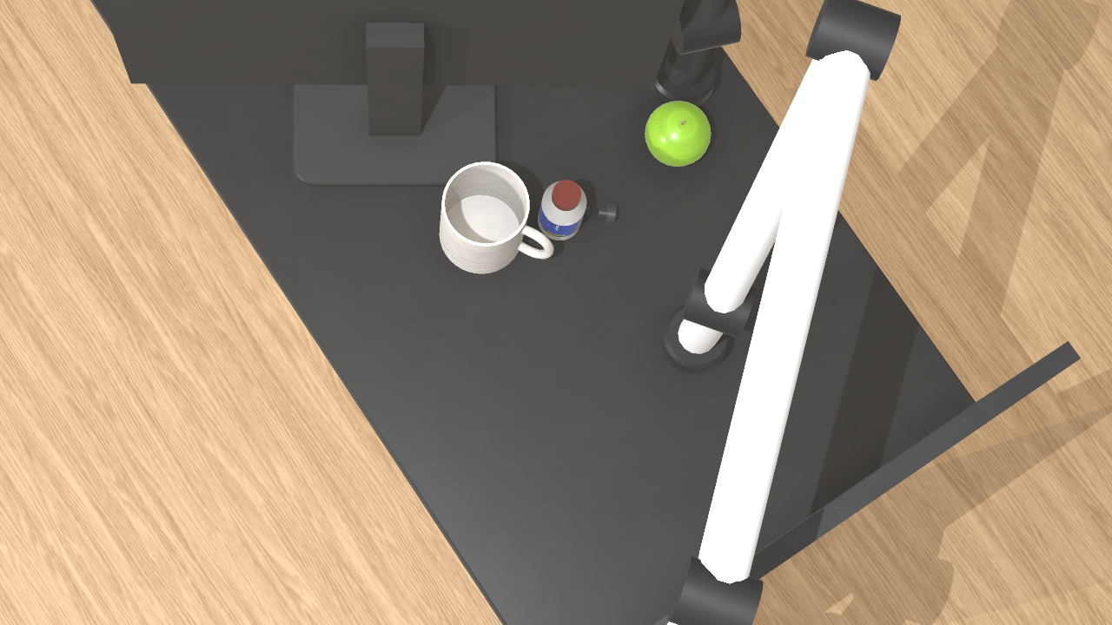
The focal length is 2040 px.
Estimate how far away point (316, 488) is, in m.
2.96
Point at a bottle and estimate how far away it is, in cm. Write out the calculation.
Position in the image: (562, 210)
Endpoints: (541, 203), (582, 216)
Apparent size = sqrt((582 - 541)^2 + (216 - 203)^2) = 43 px
Actual size ≈ 4.4 cm
Depth = focal length * actual size / apparent size = 2040 * 4.4 / 43 = 208.7 cm
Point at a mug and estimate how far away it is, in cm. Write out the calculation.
Position in the image: (487, 218)
Endpoints: (461, 169), (506, 265)
Apparent size = sqrt((506 - 461)^2 + (265 - 169)^2) = 106 px
Actual size ≈ 11.4 cm
Depth = focal length * actual size / apparent size = 2040 * 11.4 / 106 = 219.4 cm
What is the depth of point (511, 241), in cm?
208.7
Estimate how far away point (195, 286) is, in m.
3.01
